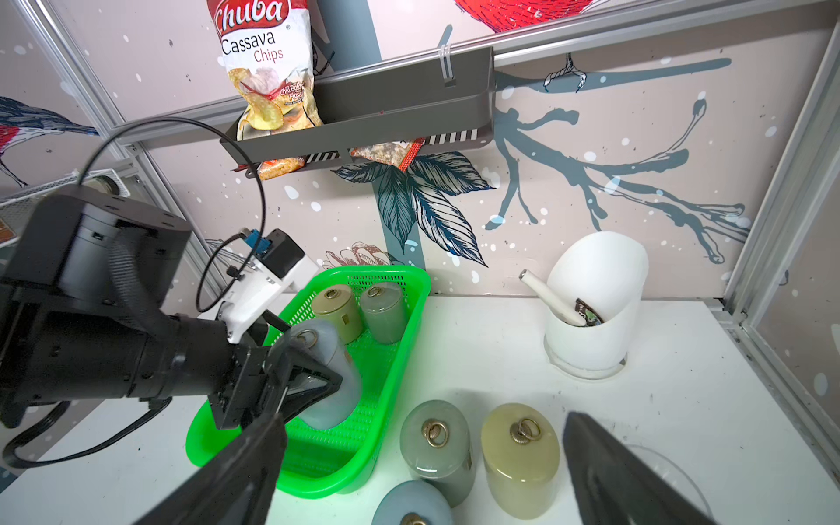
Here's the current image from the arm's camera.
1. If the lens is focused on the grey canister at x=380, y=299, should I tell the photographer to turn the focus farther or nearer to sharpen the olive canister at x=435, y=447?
nearer
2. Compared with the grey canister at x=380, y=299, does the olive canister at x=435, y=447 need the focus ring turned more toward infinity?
no
